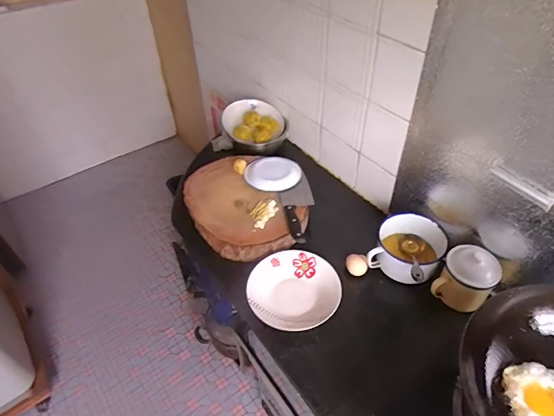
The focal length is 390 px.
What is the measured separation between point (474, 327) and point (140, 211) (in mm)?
1834

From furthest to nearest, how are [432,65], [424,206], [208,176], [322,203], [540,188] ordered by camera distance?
1. [322,203]
2. [208,176]
3. [424,206]
4. [432,65]
5. [540,188]

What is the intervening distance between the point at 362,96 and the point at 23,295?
1.567 metres

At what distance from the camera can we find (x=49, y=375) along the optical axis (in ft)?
4.672

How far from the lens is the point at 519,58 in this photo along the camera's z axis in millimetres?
593

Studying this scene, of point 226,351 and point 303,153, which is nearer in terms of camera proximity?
point 303,153

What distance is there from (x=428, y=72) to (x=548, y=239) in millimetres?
368

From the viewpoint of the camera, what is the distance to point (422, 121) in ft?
2.651

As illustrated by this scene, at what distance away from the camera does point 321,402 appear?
27.41 inches

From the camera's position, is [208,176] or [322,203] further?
[322,203]

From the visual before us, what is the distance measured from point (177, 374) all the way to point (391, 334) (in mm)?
967

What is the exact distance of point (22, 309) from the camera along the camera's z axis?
1652mm

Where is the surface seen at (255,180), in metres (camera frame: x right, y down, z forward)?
(-0.053, -0.069, 1.000)

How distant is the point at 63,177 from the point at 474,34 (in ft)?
7.338

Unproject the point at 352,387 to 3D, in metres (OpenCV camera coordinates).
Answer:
(0.141, 0.335, 0.734)

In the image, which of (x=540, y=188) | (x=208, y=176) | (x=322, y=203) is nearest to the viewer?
(x=540, y=188)

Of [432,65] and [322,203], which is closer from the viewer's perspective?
[432,65]

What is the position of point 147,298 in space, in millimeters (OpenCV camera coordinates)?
(-562, 392, 1725)

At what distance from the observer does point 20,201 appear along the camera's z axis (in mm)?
2098

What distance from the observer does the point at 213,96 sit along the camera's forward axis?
1637 millimetres

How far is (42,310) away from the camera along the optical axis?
5.451 ft

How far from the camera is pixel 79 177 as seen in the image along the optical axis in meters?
2.296

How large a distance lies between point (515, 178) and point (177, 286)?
1425 mm
